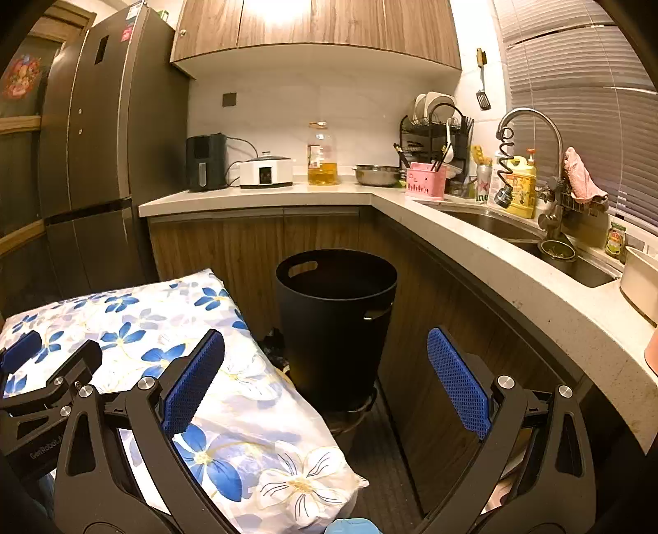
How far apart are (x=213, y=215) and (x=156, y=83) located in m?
0.77

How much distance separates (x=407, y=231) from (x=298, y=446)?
59.3 centimetres

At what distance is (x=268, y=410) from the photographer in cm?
25.1

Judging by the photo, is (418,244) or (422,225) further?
(418,244)

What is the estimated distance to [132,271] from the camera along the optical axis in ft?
2.66

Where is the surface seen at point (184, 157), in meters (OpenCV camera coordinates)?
(-0.842, -0.613, 1.222)

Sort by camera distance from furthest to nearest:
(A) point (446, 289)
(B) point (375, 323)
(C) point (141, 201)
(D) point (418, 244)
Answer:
(C) point (141, 201) > (D) point (418, 244) > (A) point (446, 289) > (B) point (375, 323)

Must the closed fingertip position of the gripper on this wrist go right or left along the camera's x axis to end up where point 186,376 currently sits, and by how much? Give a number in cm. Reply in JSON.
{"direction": "left", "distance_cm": 5.1}

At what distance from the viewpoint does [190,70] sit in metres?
0.93

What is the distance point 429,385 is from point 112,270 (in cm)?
123.4

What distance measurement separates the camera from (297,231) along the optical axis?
0.96 m

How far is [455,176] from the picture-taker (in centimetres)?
107.1

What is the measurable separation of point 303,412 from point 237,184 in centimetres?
128.7

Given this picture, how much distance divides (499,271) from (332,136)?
110.9 cm

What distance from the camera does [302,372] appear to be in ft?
1.48

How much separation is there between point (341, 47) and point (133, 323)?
132.5 centimetres

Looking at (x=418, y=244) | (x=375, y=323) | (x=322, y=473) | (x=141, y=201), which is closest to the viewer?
(x=322, y=473)

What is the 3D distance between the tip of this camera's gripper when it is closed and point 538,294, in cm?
25.4

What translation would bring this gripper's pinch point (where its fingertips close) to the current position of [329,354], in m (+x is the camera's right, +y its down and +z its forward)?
(0.004, 0.120, 0.269)

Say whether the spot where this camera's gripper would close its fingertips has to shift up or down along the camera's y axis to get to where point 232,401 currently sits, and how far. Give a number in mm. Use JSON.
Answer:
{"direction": "down", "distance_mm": 135}

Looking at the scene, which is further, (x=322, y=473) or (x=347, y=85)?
(x=347, y=85)

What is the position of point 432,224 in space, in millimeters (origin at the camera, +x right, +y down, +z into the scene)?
(214, -73, 469)

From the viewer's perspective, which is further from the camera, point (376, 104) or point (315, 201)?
point (376, 104)

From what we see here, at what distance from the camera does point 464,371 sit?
0.07 metres

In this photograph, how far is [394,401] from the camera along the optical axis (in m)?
0.74

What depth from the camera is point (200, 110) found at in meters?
1.18

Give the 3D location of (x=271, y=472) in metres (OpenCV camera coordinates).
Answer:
(-0.053, 0.206, 0.174)
